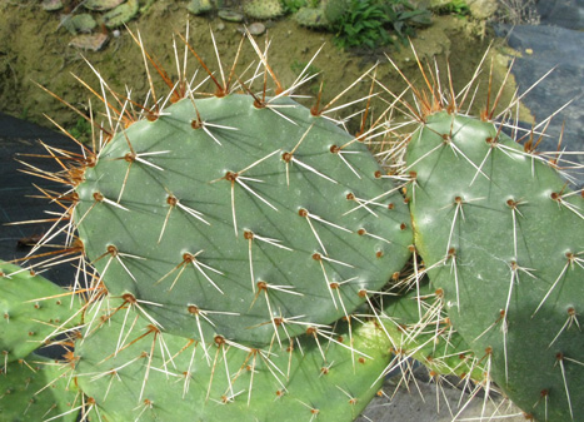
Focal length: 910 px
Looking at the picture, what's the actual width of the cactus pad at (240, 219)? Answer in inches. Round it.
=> 7
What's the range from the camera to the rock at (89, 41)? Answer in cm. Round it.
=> 157
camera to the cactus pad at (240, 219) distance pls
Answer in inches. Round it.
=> 27
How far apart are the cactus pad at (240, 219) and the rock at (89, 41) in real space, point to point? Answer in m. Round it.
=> 0.99
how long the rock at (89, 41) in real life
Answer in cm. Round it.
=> 6
